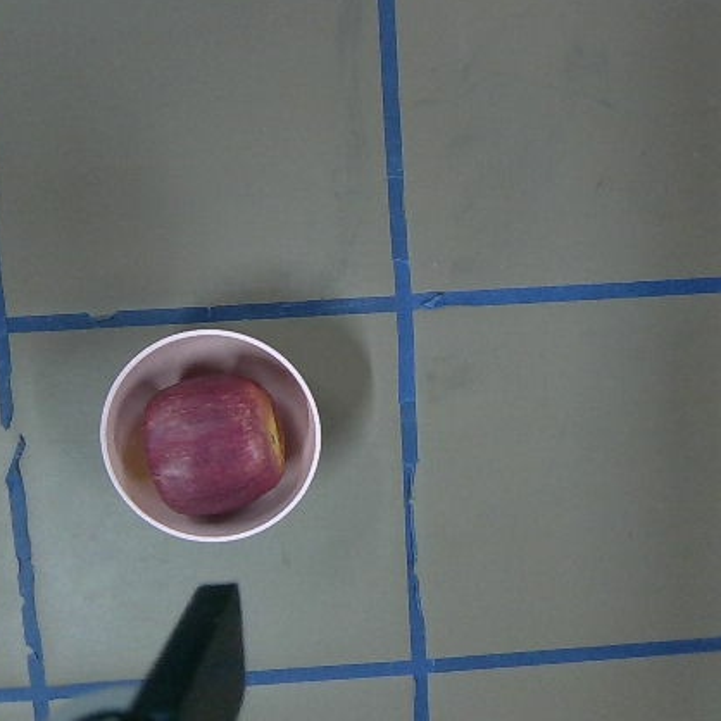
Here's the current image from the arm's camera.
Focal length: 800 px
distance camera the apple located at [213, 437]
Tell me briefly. Depth: 43.3 centimetres.
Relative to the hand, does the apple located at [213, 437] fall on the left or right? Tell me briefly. Left, I think.
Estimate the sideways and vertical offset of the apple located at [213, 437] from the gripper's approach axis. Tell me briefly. It's 12.7 centimetres to the left and 3.9 centimetres down.
